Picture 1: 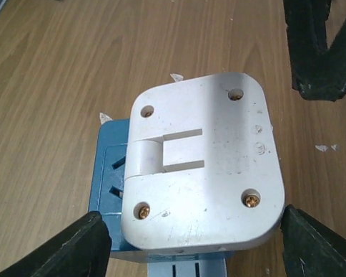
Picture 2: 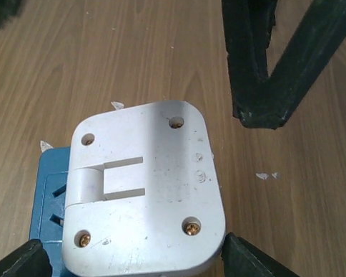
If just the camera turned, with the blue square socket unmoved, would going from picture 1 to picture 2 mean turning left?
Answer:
No.
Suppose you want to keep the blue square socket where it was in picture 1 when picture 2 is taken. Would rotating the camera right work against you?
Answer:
Yes.
